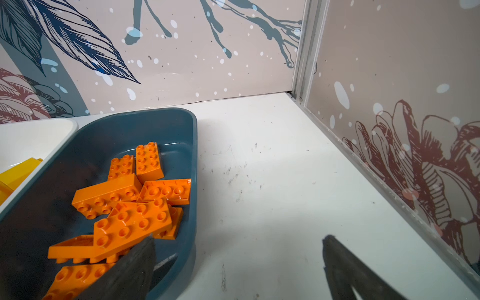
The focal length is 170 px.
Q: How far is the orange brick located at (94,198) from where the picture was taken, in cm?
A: 19.1
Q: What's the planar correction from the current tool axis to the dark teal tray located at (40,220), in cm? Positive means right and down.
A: [-19.6, 4.5]
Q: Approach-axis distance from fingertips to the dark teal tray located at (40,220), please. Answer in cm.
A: 5.4
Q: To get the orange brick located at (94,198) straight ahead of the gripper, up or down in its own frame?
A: down
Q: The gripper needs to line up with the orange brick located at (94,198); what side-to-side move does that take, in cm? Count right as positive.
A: -16.6
